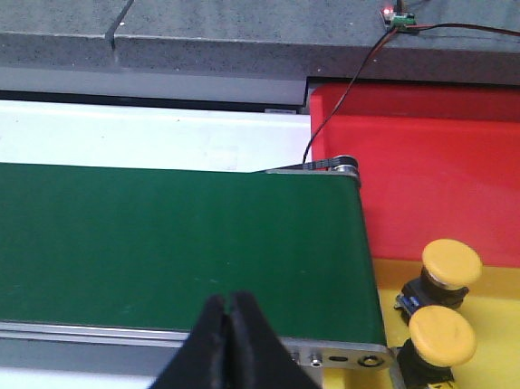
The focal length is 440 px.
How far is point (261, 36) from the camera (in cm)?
48.2
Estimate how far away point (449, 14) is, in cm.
51.5
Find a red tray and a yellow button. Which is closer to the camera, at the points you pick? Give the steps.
Red tray: pixel (436, 148), depth ≈ 49.4 cm
Yellow button: pixel (442, 335), depth ≈ 26.5 cm
Depths: 26.5 < 49.4
Closer to the camera: yellow button
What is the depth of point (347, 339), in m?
0.273
